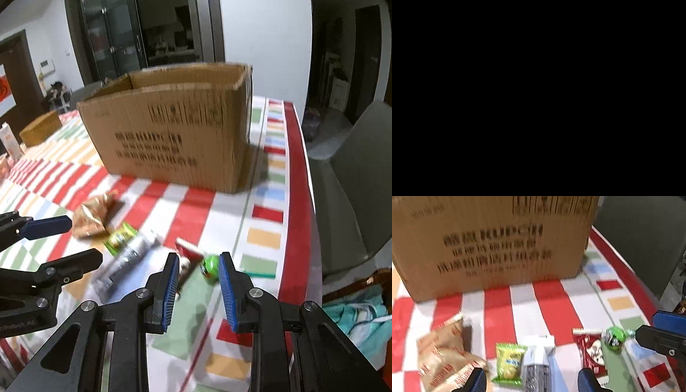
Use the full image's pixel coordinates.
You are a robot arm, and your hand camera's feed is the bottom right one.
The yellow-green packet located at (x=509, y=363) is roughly 2.5 cm across.
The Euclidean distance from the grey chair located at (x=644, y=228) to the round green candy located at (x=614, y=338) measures 57.2 cm.
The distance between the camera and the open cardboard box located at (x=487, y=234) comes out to 17.6 cm.
